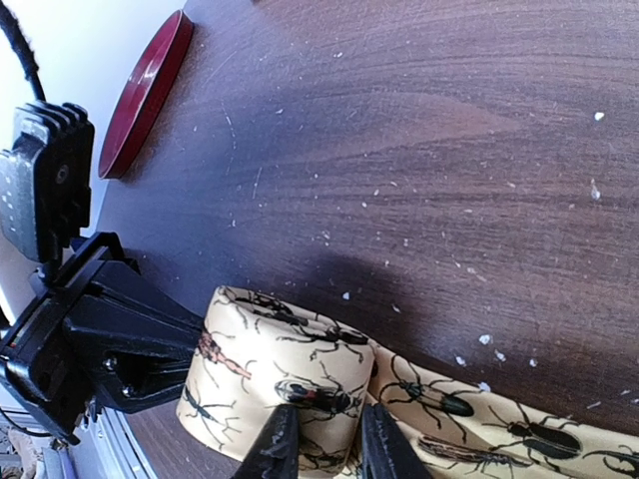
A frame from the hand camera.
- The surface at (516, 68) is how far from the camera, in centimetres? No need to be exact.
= 10
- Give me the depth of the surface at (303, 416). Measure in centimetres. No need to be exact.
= 9
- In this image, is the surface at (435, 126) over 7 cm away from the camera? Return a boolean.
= true
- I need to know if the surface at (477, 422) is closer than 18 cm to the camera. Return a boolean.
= true
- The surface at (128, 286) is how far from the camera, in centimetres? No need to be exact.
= 13
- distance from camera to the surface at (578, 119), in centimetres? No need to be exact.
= 8
